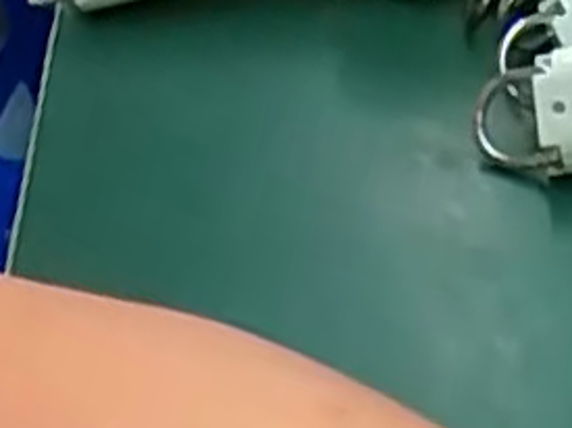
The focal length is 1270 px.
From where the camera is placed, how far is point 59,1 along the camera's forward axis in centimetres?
53.7

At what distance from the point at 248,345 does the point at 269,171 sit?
0.617ft

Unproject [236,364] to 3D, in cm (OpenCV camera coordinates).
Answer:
(-1.0, 3.3, 28.5)

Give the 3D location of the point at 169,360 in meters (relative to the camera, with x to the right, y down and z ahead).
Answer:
(-0.025, 0.032, 0.287)

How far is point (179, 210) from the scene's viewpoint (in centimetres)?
51.1

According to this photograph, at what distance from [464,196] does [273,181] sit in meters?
0.079

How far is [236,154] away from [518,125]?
0.367 feet

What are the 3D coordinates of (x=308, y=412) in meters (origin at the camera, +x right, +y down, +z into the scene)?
(0.005, 0.041, 0.269)

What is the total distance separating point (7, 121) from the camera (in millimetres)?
1313

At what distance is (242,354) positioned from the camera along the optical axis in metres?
0.289

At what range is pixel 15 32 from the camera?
127.6 cm

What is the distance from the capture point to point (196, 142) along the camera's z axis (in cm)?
49.6

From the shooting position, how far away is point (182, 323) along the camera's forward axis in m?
0.300

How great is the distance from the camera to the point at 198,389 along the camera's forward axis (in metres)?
0.276

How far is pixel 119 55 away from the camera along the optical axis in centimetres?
52.7
